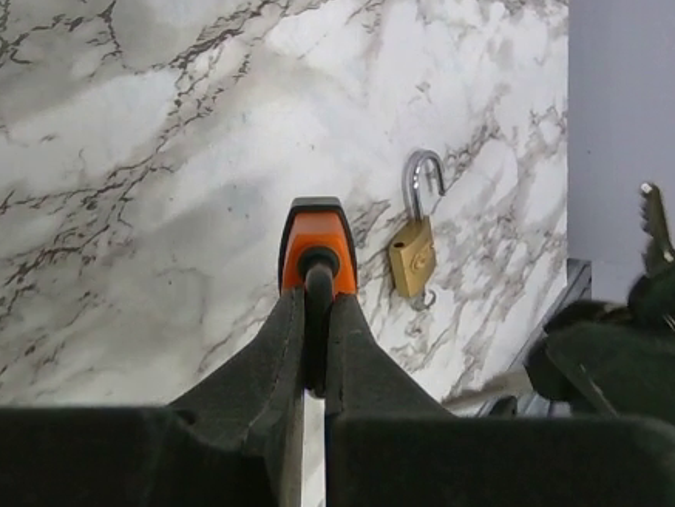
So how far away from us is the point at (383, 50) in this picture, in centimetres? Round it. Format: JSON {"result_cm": 29}
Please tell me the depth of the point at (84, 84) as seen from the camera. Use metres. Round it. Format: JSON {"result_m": 0.17}
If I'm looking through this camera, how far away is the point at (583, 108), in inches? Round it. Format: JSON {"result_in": 22}
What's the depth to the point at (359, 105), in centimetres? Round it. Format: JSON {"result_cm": 28}
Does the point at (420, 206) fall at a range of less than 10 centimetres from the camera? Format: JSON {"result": false}
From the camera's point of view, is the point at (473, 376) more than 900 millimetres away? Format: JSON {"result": false}
